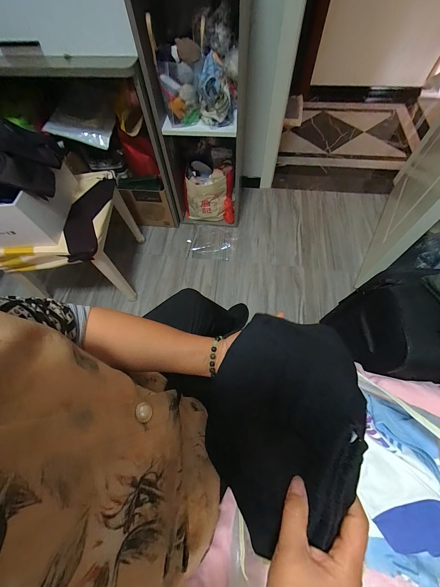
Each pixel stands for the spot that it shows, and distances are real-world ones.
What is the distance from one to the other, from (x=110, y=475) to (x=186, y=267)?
1173mm

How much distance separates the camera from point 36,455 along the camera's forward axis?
16.4cm

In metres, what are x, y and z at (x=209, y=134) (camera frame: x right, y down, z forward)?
(-0.044, -0.657, 0.979)

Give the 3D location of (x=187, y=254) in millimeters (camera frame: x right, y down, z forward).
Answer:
(-183, -224, 1351)

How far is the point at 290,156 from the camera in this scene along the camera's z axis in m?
1.716

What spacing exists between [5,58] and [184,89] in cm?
63.9

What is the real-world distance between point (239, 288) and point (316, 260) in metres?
0.459

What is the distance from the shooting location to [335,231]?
4.748 feet

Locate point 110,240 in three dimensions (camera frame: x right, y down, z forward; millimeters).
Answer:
(-617, -295, 1333)

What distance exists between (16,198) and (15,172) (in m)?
0.080

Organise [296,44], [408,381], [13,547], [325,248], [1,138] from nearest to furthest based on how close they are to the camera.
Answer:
[13,547]
[408,381]
[1,138]
[296,44]
[325,248]

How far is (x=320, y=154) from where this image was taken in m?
1.768

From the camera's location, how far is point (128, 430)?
227 mm

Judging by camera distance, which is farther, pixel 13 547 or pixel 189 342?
pixel 189 342

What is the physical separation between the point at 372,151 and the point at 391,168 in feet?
1.391

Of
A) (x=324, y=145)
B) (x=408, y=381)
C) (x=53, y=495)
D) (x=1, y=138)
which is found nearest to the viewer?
(x=53, y=495)

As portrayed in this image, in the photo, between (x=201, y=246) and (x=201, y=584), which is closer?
(x=201, y=584)

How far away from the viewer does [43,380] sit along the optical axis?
0.688 feet

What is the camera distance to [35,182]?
72.9cm

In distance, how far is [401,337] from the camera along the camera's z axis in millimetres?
522

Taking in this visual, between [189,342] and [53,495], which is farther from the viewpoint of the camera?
[189,342]

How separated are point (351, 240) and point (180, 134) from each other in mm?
1081

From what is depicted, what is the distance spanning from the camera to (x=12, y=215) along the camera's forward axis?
72.8 cm
